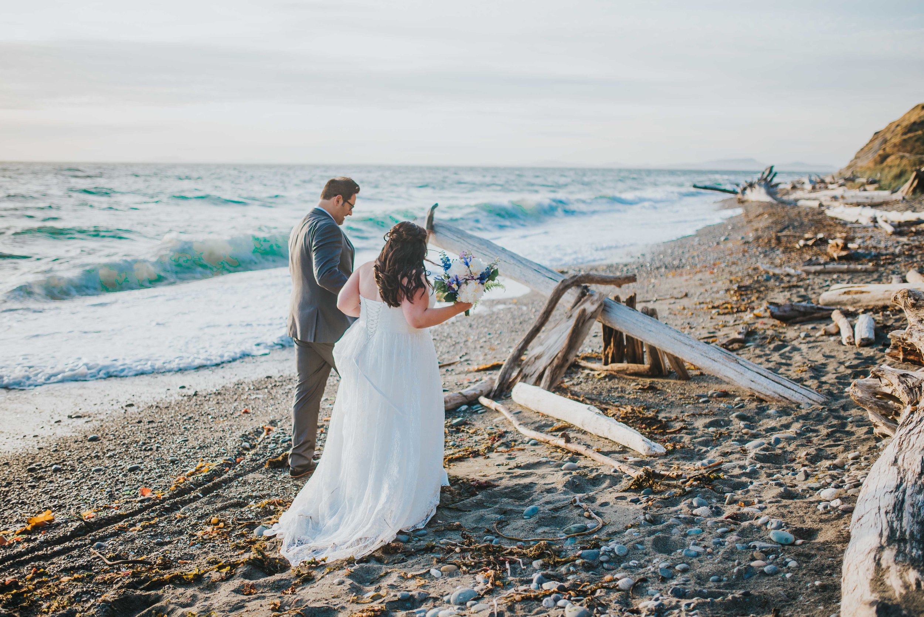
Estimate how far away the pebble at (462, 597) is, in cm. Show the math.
Opposite edges: (451, 603), (475, 590)
Physical size ~ 14.2 cm
Size in the image = sqrt((475 - 451)**2 + (603 - 590)**2) = 27 px
Focal length ~ 580 px
Depth = focal length * physical size / size in the image = 580 * 14.2 / 27 = 305.0 cm
